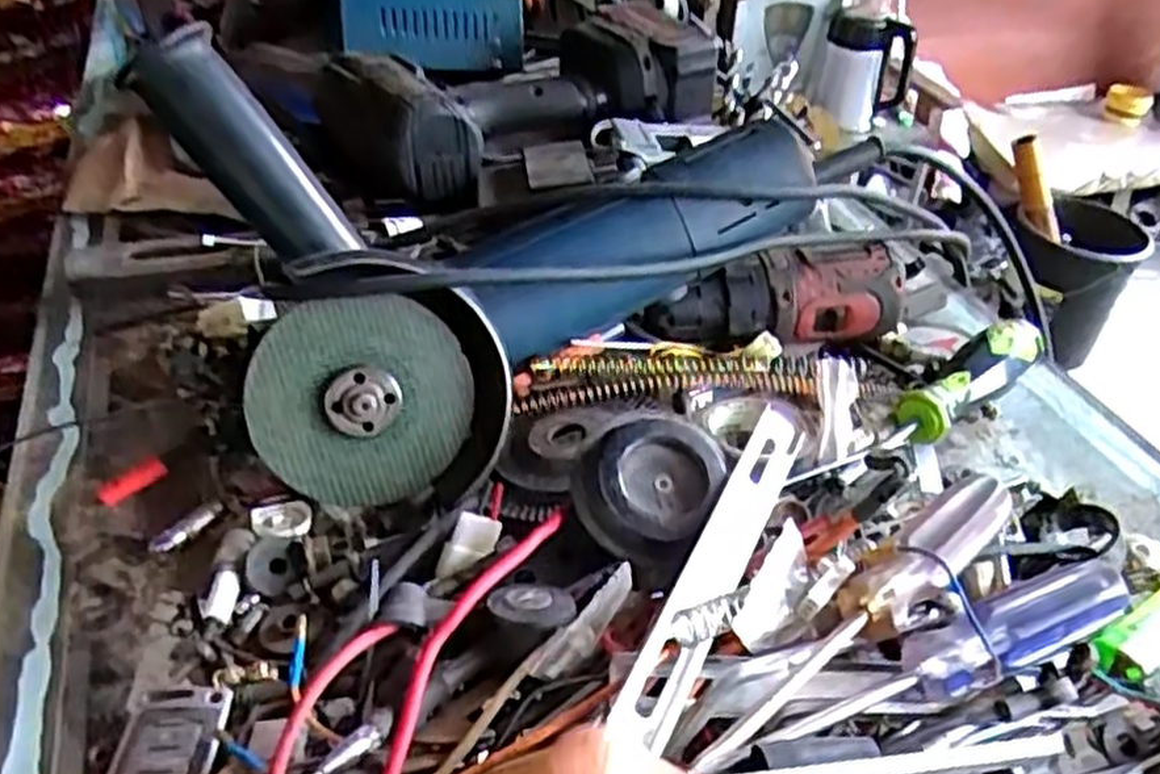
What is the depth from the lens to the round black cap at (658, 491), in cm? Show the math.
Edge pixels: (704, 430), (602, 549)
True span parallel to the image plane ≈ 6.2 cm
Span in the image = √((704 − 602)² + (549 − 430)²) = 157 px
Focal length ≈ 930 px
Depth = focal length × true span ÷ span in the image = 930 × 6.2 ÷ 157 = 36.7 cm
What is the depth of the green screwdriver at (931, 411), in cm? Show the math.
Edge pixels: (794, 483), (1013, 319)
True span parallel to the image plane ≈ 13.8 cm
Span in the image = √((1013 − 794)² + (483 − 319)²) = 274 px
Depth = focal length × true span ÷ span in the image = 930 × 13.8 ÷ 274 = 46.8 cm
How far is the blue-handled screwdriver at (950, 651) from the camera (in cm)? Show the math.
Edge pixels: (807, 721), (1120, 576)
True span parallel to the image plane ≈ 12.2 cm
Span in the image = √((1120 − 807)² + (721 − 576)²) = 345 px
Depth = focal length × true span ÷ span in the image = 930 × 12.2 ÷ 345 = 32.9 cm
